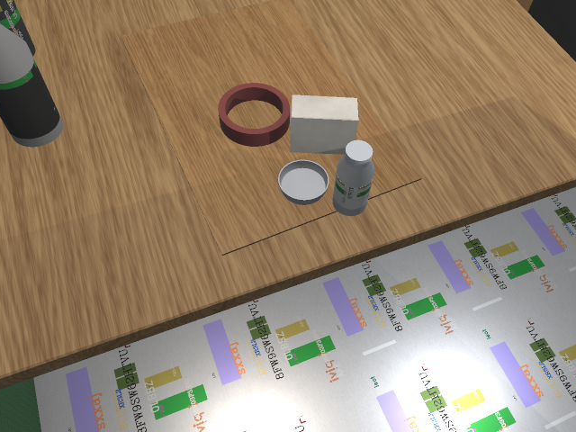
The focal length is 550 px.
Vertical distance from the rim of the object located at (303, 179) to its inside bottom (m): 0.012
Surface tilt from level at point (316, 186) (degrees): 0
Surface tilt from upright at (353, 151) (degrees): 89
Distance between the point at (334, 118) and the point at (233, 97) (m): 0.159
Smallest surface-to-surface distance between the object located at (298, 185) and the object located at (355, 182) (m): 0.008
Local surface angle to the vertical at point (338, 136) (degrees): 0
